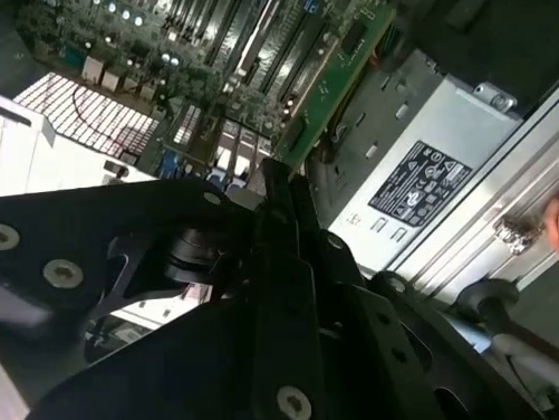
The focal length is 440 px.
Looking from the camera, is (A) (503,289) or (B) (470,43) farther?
(A) (503,289)

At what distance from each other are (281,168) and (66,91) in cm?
31.6

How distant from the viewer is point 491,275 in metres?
0.61

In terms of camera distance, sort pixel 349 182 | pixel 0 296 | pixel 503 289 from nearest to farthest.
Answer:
1. pixel 0 296
2. pixel 349 182
3. pixel 503 289

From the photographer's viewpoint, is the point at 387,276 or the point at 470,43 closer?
the point at 387,276

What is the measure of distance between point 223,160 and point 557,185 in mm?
397

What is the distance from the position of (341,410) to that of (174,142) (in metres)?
0.33

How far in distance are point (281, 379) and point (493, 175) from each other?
0.52 meters

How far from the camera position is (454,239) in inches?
22.86

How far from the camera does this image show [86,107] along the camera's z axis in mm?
382

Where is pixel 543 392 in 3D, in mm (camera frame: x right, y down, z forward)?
(1223, 846, 2104)

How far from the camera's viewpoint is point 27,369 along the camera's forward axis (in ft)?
0.21

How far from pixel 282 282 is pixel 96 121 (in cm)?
33.6

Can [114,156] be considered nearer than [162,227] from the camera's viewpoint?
No

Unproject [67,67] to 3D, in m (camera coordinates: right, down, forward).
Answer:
(-0.207, -0.139, 0.417)

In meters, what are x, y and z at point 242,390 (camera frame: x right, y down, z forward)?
(-0.006, 0.028, 0.069)

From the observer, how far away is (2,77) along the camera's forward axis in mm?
336

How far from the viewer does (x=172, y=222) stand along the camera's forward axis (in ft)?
0.33

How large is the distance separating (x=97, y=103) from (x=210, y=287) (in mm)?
344

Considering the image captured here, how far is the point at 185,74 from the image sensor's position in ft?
1.45

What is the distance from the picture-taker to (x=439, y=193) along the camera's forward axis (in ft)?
1.14

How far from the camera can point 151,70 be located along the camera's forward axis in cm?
43.8

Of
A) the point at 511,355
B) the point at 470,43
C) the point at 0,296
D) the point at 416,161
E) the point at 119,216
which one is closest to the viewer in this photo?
the point at 0,296
